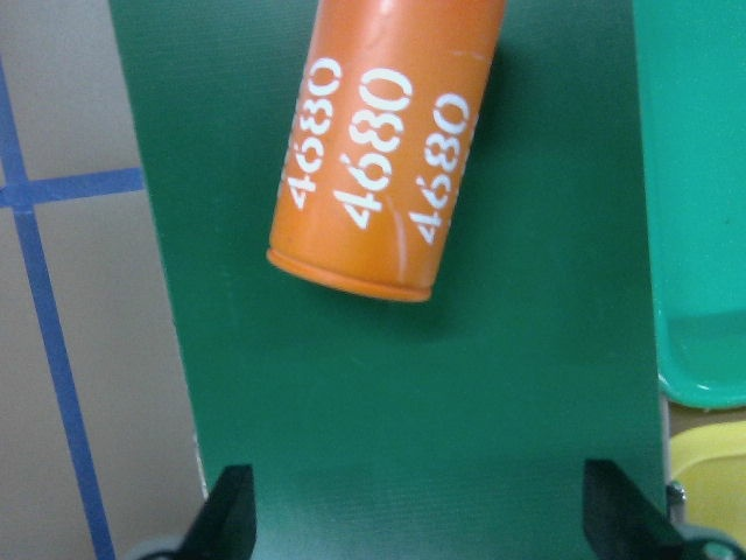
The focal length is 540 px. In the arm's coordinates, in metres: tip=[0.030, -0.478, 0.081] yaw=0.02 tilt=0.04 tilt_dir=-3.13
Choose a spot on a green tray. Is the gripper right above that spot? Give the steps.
Green tray: at (690, 41)
Going straight down, the gripper lands at: (413, 451)
Offset right in the picture ≈ 0.116 m
Offset up in the picture ≈ 0.143 m
Picture right, in the arm's axes = (cos(yaw), sin(yaw)) = (cos(0.02), sin(0.02)) = (1.000, 0.020)
Picture up, in the arm's axes = (-sin(yaw), cos(yaw)) = (-0.020, 1.000)
Move = offset right × picture right + offset up × picture up = 0.116 × (1.000, 0.020) + 0.143 × (-0.020, 1.000) = (0.113, 0.145) m
Target = tip + move = (0.030, -0.478) + (0.113, 0.145) = (0.143, -0.333) m
Length of the move = √(0.113² + 0.145²) = 0.184 m
Lined up (within 0.02 m)? 0.184 ≥ 0.02, so no
